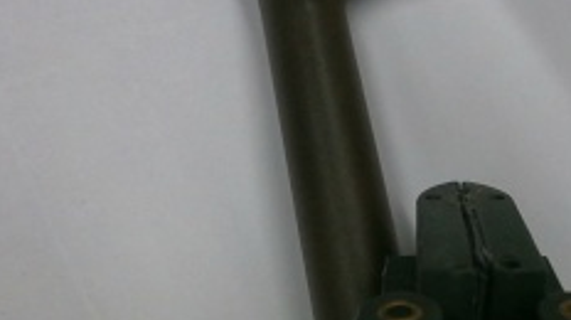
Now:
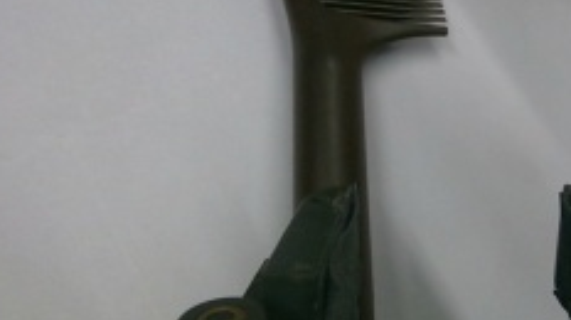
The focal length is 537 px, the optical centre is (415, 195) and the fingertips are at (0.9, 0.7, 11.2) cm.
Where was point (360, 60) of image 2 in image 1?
out of view
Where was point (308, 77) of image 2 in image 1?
[283, 25]
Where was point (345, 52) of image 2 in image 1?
out of view
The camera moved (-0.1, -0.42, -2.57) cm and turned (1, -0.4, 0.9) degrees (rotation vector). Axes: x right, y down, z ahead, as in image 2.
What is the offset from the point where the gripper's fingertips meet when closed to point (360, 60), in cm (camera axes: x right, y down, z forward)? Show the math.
Match in image 1: out of view, so can't triangulate
Depth: about 14.6 cm
Right of the camera = (x - centre x) * depth / focal length = (360 - 415) * 14.6 / 537 = -1.5 cm
Down from the camera = (y - centre y) * depth / focal length = (60 - 195) * 14.6 / 537 = -3.7 cm
From the fingertips = (right, down, depth) - fingertips = (-1.5, -3.7, 14.6) - (0.9, 0.7, 11.2) = (-2.4, -4.4, 3.4) cm
Is that point where the fingertips would close? no
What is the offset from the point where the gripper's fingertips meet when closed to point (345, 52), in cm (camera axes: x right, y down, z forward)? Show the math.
Match in image 1: out of view, so can't triangulate
Depth: about 14.4 cm
Right of the camera = (x - centre x) * depth / focal length = (345 - 415) * 14.4 / 537 = -1.9 cm
Down from the camera = (y - centre y) * depth / focal length = (52 - 195) * 14.4 / 537 = -3.8 cm
From the fingertips = (right, down, depth) - fingertips = (-1.9, -3.8, 14.4) - (0.9, 0.7, 11.2) = (-2.8, -4.5, 3.2) cm
Is that point where the fingertips would close? no
